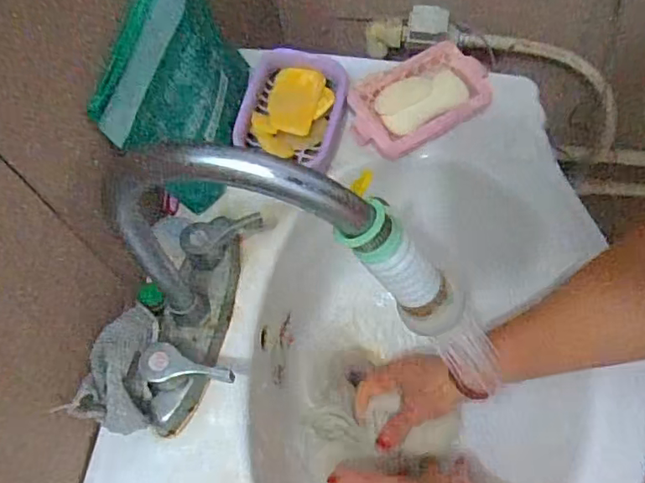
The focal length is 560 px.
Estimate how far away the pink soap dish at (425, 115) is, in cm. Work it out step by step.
Endpoints: (356, 133), (482, 64)
True size ≈ 14.3 cm
Size in the image = √((482 − 356)² + (133 − 64)²) = 144 px
Distance from the camera = focal length × true size ÷ size in the image = 560 × 14.3 ÷ 144 = 55.6 cm
